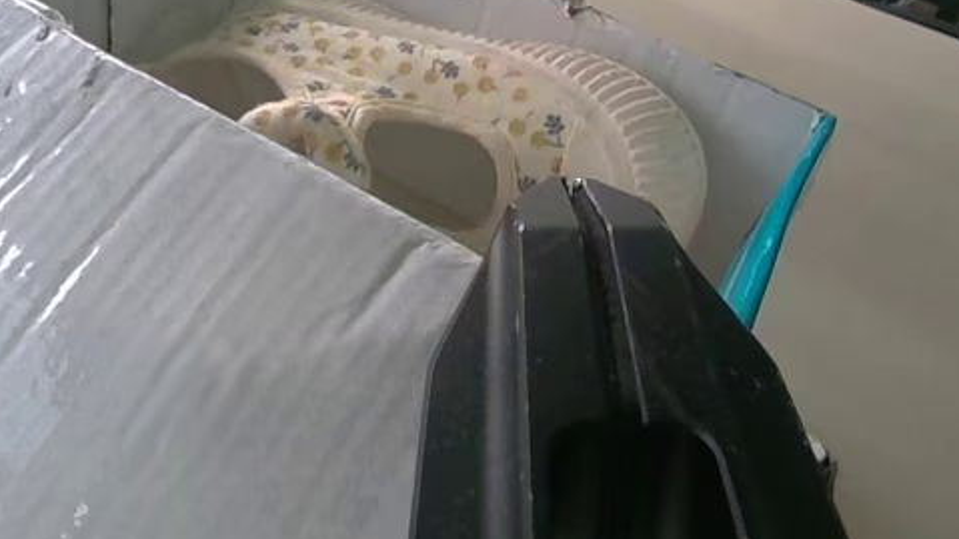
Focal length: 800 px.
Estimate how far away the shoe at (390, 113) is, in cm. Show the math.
Real size ≈ 18.4 cm
Edge pixels: (173, 56), (703, 197)
Size in pixels = sqrt((703 - 173)^2 + (197 - 56)^2) = 548 px
Distance = focal length * real size / size in pixels = 800 * 18.4 / 548 = 26.9 cm
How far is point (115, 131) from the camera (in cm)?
13.9
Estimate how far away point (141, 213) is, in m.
0.129
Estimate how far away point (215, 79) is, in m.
0.272
